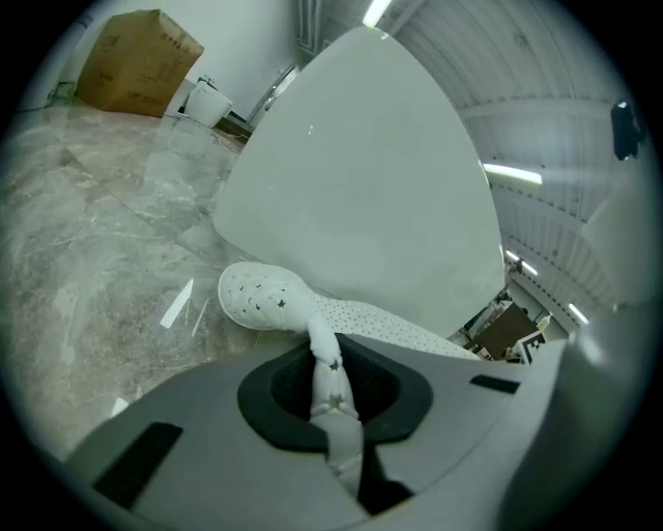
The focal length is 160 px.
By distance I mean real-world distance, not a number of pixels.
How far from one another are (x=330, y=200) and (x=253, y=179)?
0.530 feet

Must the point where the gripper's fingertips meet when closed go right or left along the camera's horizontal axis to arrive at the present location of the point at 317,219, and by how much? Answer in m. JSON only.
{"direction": "left", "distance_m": 0.034}

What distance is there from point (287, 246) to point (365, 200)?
0.198 meters

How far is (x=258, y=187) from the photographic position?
0.276 m

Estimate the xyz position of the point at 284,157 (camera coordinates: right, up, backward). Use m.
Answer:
(-0.084, 0.194, -0.254)

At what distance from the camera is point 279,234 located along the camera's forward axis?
0.329 m

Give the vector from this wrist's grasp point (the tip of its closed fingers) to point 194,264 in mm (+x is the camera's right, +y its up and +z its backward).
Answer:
(-230, 46, -98)

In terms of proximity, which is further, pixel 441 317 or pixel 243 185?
pixel 441 317

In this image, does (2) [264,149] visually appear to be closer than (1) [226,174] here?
Yes

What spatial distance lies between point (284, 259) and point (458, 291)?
704 millimetres

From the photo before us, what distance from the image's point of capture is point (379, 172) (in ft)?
0.937

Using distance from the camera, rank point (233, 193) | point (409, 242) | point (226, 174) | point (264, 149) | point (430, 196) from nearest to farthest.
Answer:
point (264, 149) < point (233, 193) < point (430, 196) < point (409, 242) < point (226, 174)

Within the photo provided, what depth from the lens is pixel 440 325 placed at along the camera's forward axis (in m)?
0.690

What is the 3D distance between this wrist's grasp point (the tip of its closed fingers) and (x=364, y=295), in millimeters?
367

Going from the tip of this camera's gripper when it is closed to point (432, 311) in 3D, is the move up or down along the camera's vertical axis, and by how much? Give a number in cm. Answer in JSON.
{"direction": "down", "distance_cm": 17.1}

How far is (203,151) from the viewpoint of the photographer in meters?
0.600

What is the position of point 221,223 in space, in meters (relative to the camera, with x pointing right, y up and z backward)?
(-0.242, 0.083, -0.302)

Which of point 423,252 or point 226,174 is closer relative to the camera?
point 423,252

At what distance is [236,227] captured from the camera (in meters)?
0.307

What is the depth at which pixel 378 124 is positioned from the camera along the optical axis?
0.235 m

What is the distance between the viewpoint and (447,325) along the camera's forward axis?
0.708 m

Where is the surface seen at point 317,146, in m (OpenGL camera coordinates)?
(-0.022, 0.212, -0.251)

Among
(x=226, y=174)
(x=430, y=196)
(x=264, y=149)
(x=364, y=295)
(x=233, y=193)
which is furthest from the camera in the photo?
(x=226, y=174)

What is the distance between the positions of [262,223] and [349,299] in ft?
1.040

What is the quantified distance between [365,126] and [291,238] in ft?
0.898

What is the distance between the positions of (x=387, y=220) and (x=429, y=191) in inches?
4.96

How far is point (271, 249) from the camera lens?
34.3cm
